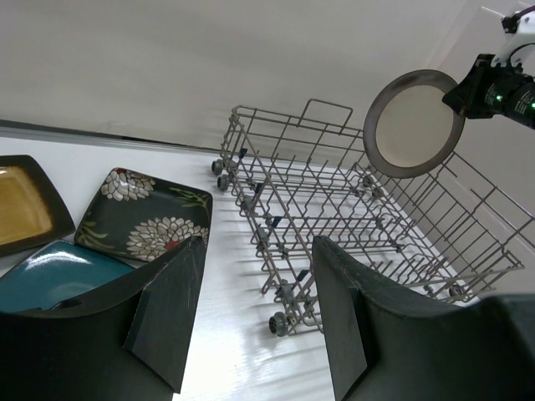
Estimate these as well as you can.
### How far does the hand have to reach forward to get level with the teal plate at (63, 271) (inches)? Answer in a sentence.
The forward offset of the teal plate at (63, 271) from the gripper's fingertips along the gripper's axis is 4.5 in.

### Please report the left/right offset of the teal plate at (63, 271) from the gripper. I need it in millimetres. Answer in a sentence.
In the left-right direction, the teal plate at (63, 271) is displaced from the claw by 258 mm to the left.

